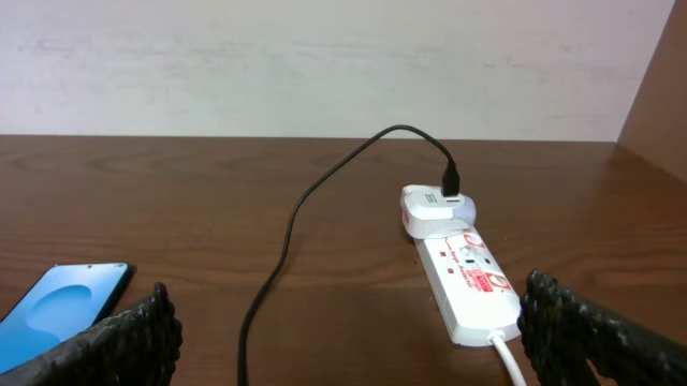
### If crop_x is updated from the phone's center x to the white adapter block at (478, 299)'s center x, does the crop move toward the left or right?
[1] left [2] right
[2] right

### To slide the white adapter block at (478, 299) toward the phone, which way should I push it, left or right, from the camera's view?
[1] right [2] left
[2] left

